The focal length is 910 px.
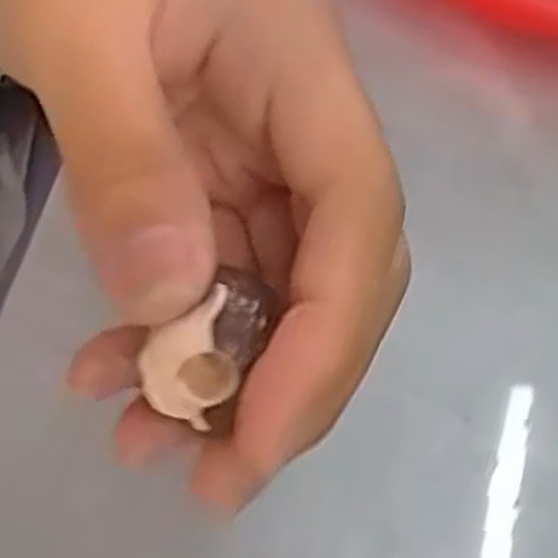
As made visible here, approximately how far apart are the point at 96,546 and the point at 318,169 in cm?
11.6

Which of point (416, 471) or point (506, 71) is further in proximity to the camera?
point (506, 71)

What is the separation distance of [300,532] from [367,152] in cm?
10.4

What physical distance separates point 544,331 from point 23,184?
27.2 centimetres

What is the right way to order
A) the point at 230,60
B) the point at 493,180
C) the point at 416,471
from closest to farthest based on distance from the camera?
the point at 230,60 < the point at 416,471 < the point at 493,180

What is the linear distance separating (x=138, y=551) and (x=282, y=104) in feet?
0.383

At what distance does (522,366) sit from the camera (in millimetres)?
223

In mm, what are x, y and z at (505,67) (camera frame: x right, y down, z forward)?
(65, -60, 249)

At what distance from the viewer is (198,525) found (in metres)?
0.217

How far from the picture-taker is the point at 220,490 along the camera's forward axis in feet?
0.487

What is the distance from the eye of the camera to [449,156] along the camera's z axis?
24.4 centimetres

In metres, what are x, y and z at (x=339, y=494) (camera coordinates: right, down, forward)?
(0.014, 0.048, 0.213)

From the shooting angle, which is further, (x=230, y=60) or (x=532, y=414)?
(x=532, y=414)

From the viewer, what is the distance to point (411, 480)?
21.2 cm

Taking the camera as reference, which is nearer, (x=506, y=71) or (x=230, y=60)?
(x=230, y=60)

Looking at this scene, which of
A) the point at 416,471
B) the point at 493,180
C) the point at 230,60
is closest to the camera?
the point at 230,60

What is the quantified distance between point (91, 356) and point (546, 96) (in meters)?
0.150

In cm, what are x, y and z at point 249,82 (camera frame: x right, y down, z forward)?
(-0.5, -3.4, 15.4)

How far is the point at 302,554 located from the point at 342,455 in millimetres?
23

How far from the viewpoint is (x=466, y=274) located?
0.233 m

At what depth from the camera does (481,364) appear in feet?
0.732

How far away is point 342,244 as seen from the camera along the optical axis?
0.139 m

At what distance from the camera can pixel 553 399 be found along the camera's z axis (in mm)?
219
